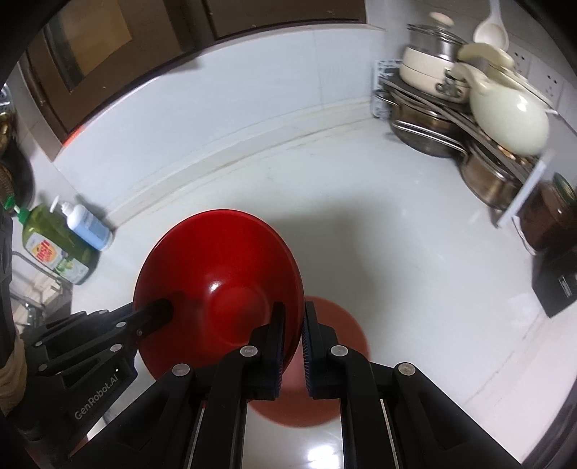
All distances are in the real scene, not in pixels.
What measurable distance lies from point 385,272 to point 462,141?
1.045ft

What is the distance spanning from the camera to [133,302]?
123 mm

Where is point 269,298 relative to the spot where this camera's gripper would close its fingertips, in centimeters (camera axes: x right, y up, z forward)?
(-1.7, 0.0, 2.7)

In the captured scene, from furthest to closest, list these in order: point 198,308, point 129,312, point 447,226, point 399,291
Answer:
point 447,226 → point 399,291 → point 198,308 → point 129,312

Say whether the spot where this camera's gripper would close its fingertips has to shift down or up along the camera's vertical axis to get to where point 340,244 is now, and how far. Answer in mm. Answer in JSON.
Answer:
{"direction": "up", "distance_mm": 39}

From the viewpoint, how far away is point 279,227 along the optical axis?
1.121 ft

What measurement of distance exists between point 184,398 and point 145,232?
0.442 meters

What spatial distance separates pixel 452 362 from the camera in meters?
0.200

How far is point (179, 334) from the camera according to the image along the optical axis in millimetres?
140

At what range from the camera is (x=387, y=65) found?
1.103ft

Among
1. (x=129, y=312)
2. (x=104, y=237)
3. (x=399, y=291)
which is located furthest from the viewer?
(x=104, y=237)

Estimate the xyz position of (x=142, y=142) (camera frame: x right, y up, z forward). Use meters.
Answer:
(-0.289, 0.202, 0.328)

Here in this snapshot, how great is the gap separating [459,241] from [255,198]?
35.1cm

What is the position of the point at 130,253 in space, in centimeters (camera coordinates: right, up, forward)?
(-33.1, -1.5, 37.3)

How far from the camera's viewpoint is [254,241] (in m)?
0.145

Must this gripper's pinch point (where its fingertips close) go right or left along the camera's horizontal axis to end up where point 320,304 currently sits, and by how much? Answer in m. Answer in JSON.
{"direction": "right", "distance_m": 0.024}

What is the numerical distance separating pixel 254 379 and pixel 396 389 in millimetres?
50

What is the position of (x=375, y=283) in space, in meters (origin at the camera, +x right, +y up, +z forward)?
(0.110, -0.048, 0.275)

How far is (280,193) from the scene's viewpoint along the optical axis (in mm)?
379

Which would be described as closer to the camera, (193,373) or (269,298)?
(193,373)

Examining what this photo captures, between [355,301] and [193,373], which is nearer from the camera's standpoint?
[193,373]

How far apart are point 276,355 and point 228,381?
23 mm

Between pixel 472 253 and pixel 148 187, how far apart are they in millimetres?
627

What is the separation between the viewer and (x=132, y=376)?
69 mm

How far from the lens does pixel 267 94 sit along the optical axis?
0.363 meters

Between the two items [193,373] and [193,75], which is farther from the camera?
[193,75]

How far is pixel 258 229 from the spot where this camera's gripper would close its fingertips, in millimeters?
52
